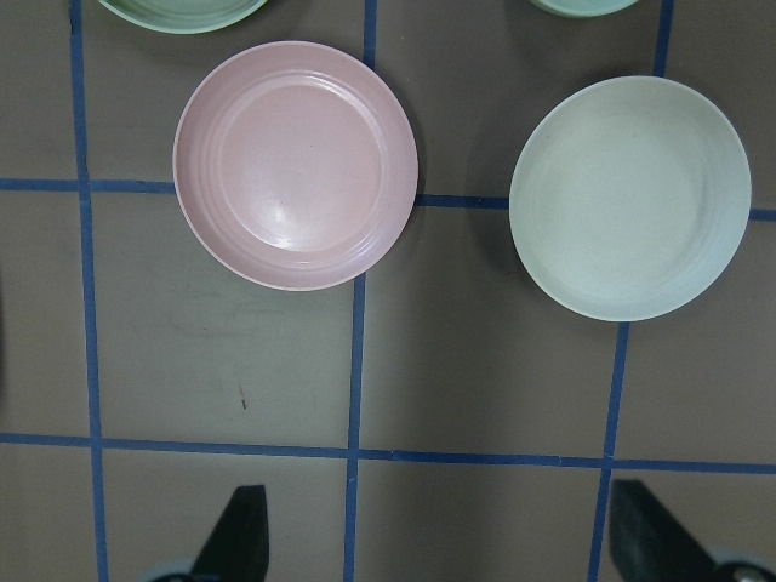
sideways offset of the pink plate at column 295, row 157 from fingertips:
4 inches left
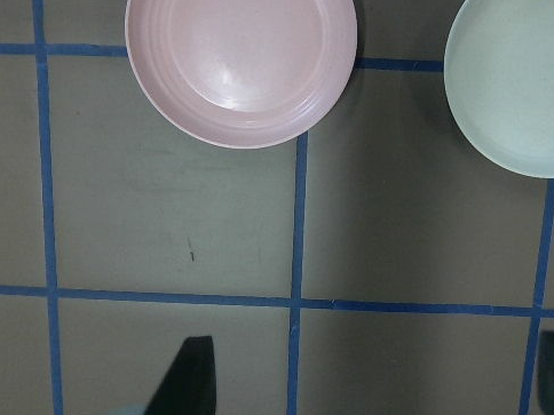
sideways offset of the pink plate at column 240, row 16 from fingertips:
4 inches left
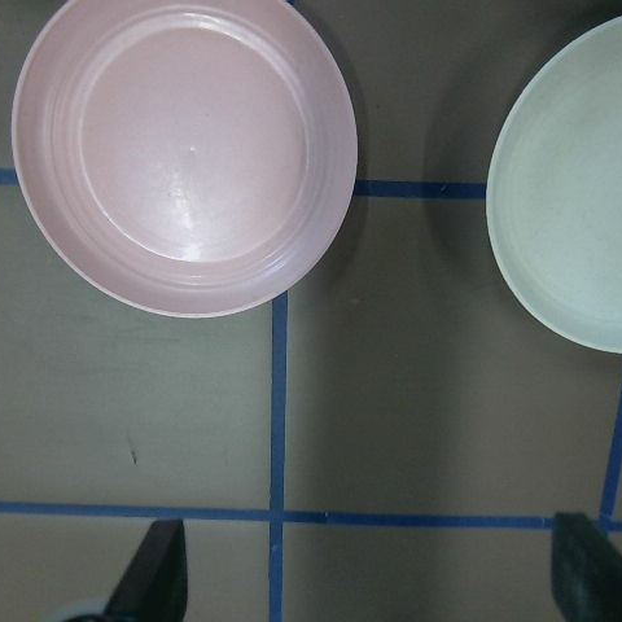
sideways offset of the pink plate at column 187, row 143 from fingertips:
4 inches left
